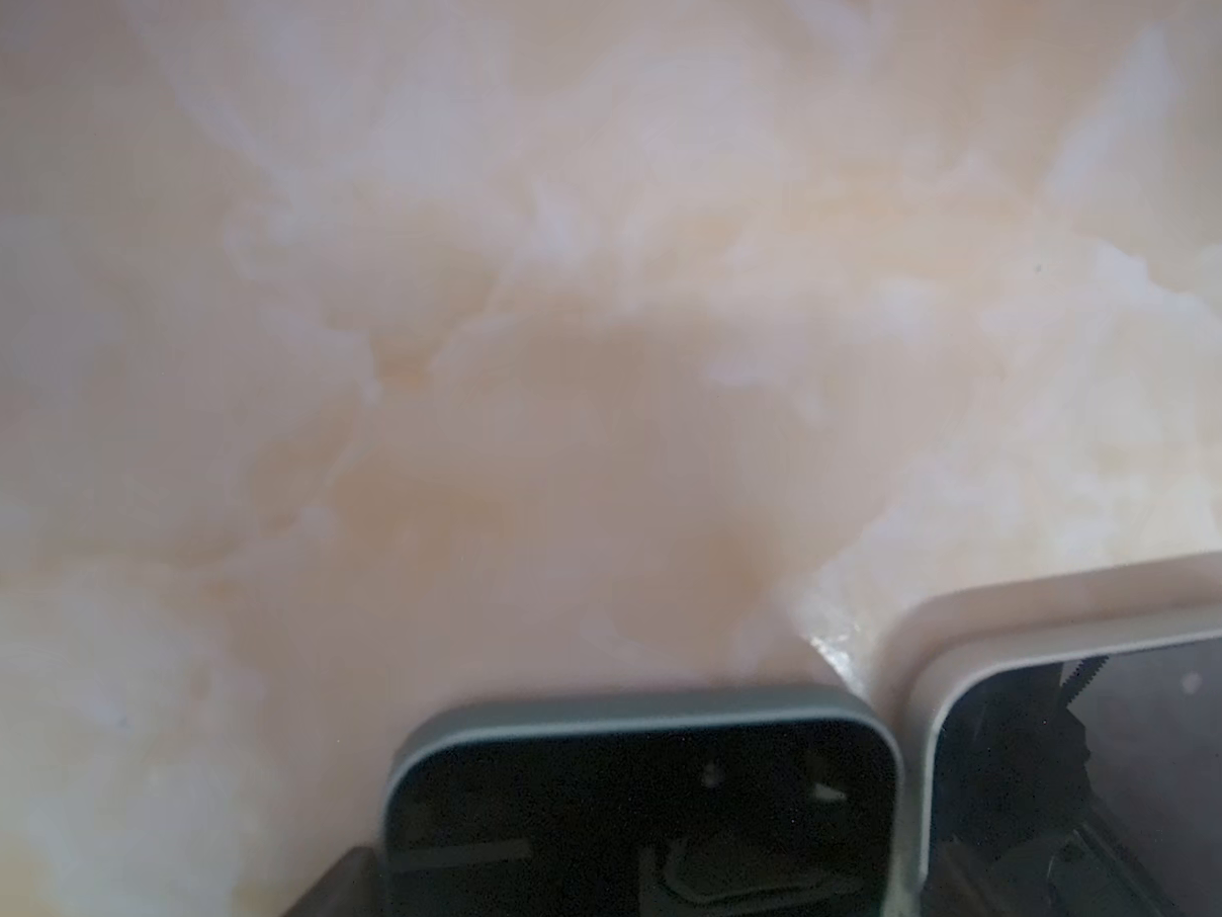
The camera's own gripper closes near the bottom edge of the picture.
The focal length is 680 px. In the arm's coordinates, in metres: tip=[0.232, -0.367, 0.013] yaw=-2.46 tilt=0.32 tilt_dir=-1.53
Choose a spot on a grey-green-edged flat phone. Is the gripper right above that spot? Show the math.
Grey-green-edged flat phone: at (640, 902)
Where the gripper would land: (643, 884)
Offset right in the picture ≈ 0.000 m
Offset up in the picture ≈ -0.002 m
Picture right, in the arm's axes = (cos(yaw), sin(yaw)) = (cos(-2.46), sin(-2.46)) = (-0.777, -0.630)
Picture up, in the arm's axes = (-sin(yaw), cos(yaw)) = (0.630, -0.777)
Move = offset right · picture right + offset up · picture up = 0.000 · (-0.777, -0.630) + (-0.002) · (0.630, -0.777) = (-0.001, 0.002) m
Target = tip + move = (0.232, -0.367) + (-0.001, 0.002) = (0.231, -0.365) m
Length of the move = √((-0.001)² + 0.002²) = 0.002 m
Lined up (within 0.02 m)? 0.002 < 0.02, so yes
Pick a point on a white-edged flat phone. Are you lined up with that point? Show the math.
White-edged flat phone: at (1127, 857)
Where the gripper would land: (643, 884)
Offset right in the picture ≈ 0.079 m
Offset up in the picture ≈ -0.007 m, after correcting for the viewing angle (in raw pixels, the point is above the landing spot)
Picture right, in the arm's axes = (cos(yaw), sin(yaw)) = (cos(-2.46), sin(-2.46)) = (-0.777, -0.630)
Picture up, in the arm's axes = (-sin(yaw), cos(yaw)) = (0.630, -0.777)
Move = offset right · picture right + offset up · picture up = 0.079 · (-0.777, -0.630) + (-0.007) · (0.630, -0.777) = (-0.066, -0.044) m
Target = tip + move = (0.232, -0.367) + (-0.066, -0.044) = (0.166, -0.411) m
Length of the move = √((-0.066)² + (-0.044)²) = 0.079 m
Lined up (within 0.02 m)? 0.079 ≥ 0.02, so no
